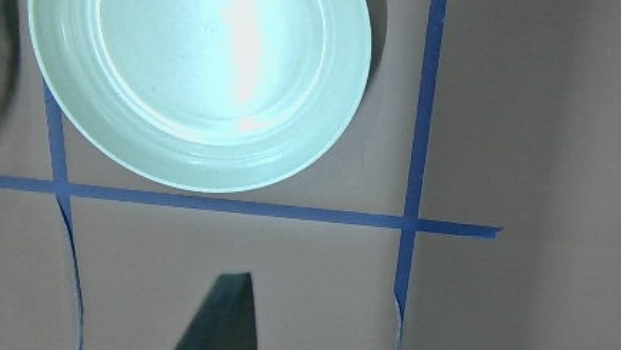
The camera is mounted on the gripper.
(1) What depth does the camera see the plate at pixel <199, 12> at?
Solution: about 39.5 centimeters
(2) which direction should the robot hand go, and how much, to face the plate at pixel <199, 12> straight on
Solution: 13.9 centimeters left, 5.5 centimeters up
